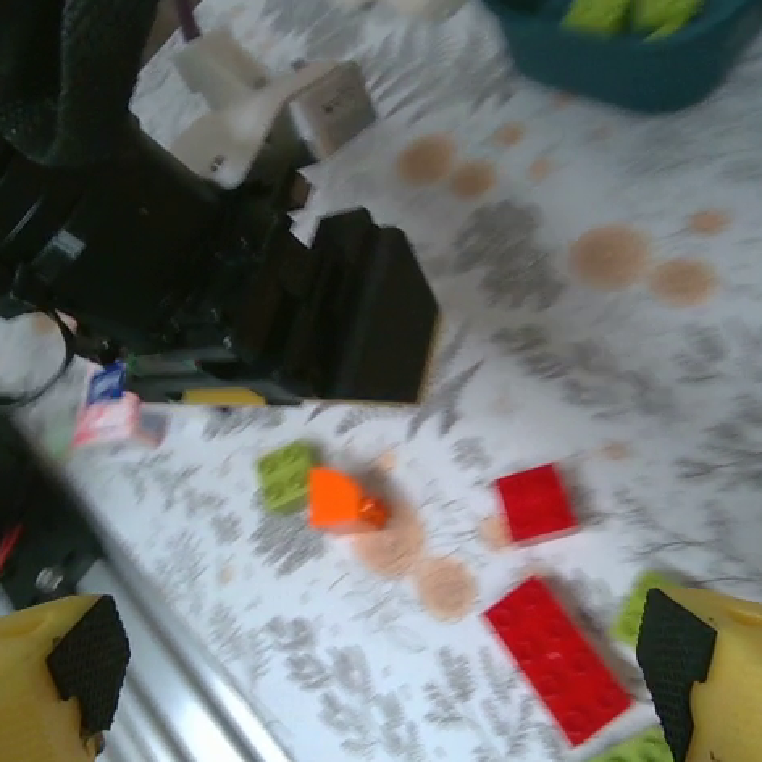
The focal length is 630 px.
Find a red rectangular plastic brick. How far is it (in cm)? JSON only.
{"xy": [570, 677], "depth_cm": 26.1}
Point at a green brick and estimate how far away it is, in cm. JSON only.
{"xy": [283, 470], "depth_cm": 35.3}
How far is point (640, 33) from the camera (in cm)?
38.9
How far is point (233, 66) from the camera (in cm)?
23.6
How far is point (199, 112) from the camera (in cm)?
54.4
